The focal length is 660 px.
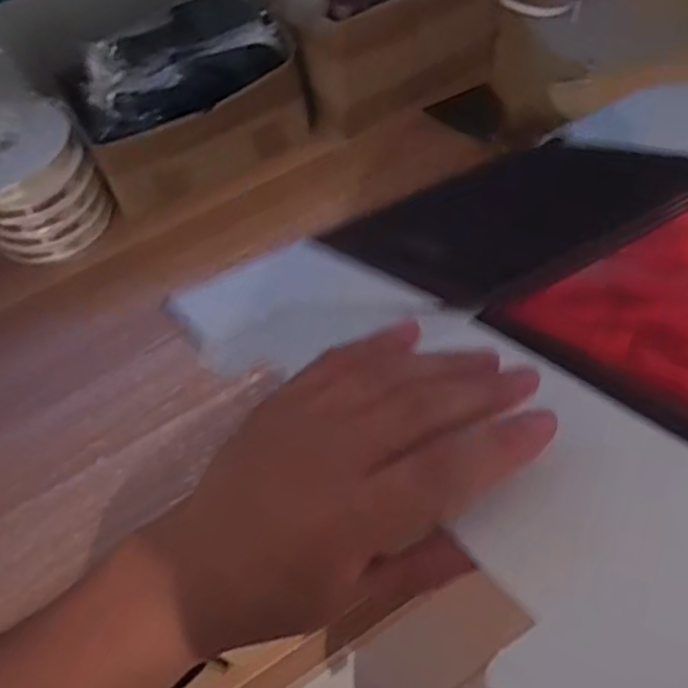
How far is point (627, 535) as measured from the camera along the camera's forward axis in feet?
0.656

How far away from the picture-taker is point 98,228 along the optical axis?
2.528ft

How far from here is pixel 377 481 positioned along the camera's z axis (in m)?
0.212

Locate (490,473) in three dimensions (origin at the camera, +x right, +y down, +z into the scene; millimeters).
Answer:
(47, 42, 214)

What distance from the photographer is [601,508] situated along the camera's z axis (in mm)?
206

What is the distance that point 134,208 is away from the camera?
29.98 inches

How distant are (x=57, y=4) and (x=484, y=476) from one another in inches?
30.45

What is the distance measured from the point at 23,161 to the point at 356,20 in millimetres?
393

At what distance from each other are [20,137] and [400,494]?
2.162 ft

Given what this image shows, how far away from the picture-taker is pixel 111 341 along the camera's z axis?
69.0cm

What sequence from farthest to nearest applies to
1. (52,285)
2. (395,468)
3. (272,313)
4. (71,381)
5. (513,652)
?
1. (52,285)
2. (71,381)
3. (272,313)
4. (395,468)
5. (513,652)

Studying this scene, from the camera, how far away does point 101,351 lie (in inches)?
27.05

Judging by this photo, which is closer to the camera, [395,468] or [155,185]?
[395,468]

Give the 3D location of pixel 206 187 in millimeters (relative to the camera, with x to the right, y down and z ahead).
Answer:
(-166, -188, 792)

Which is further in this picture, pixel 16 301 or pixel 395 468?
pixel 16 301

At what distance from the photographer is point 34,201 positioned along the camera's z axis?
27.76 inches

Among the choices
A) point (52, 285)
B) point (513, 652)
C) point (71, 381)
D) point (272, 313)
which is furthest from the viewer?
point (52, 285)

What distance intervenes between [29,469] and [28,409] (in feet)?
0.211

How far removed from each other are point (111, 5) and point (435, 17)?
1.336 feet

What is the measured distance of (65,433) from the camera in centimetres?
64.5

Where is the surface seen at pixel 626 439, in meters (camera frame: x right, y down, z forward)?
(0.095, 0.032, 0.224)

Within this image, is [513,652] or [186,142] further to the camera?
[186,142]

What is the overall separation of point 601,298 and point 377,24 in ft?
1.793
